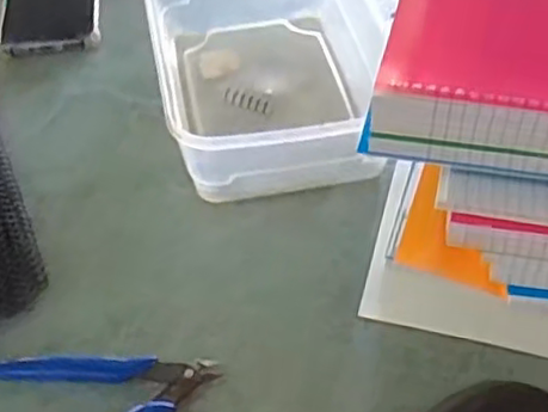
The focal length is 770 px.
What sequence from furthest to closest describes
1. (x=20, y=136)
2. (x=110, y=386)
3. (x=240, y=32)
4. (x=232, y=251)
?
(x=240, y=32) → (x=20, y=136) → (x=232, y=251) → (x=110, y=386)

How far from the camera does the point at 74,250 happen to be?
48.8 cm

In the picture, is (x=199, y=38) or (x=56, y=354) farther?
(x=199, y=38)

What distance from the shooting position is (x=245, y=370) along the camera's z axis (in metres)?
0.426

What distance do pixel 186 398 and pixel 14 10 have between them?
15.73 inches

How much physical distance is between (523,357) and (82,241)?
27.5 cm

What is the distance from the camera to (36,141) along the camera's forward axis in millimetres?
555

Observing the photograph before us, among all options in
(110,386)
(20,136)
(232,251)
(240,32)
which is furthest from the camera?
(240,32)

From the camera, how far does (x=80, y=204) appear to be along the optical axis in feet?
1.682

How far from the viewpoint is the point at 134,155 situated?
0.547 metres

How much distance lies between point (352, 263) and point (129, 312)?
13.9cm

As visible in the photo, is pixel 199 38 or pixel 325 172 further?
pixel 199 38

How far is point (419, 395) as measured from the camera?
41.8 centimetres

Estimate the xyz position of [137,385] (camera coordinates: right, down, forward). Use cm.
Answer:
(-7.5, 9.8, 42.3)

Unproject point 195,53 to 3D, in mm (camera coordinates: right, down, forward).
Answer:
(-63, -122, 622)

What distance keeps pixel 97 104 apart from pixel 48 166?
7.3cm

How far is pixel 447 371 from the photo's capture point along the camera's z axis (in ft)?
1.406

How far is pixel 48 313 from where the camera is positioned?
458 mm

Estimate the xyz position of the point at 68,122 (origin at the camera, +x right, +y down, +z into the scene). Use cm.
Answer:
(-15.1, -6.1, 57.1)

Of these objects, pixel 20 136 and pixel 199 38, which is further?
pixel 199 38

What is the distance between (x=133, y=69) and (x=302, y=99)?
0.141 m

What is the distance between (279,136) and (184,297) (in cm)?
11.1

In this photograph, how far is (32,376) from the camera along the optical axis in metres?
0.428
